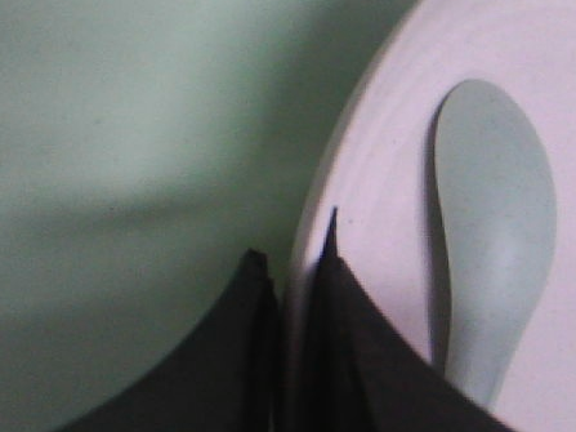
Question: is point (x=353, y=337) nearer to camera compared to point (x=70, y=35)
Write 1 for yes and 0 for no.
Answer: 1

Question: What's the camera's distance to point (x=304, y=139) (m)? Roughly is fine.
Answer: 0.18 m

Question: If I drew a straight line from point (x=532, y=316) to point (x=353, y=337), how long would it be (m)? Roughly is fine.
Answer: 0.12 m

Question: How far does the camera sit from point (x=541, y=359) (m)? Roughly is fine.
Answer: 0.20 m

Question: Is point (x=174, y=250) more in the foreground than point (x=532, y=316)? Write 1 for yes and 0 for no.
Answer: 1

